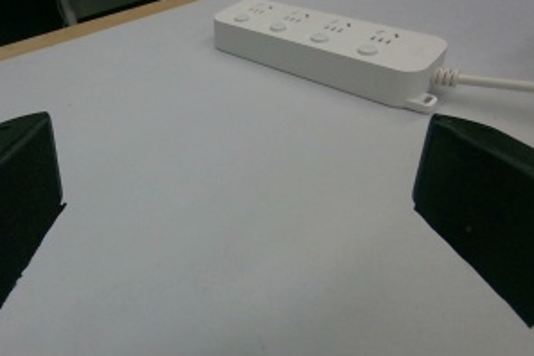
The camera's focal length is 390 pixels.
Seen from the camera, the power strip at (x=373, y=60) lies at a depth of 29.5 cm.
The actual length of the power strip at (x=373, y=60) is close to 19.8 cm.
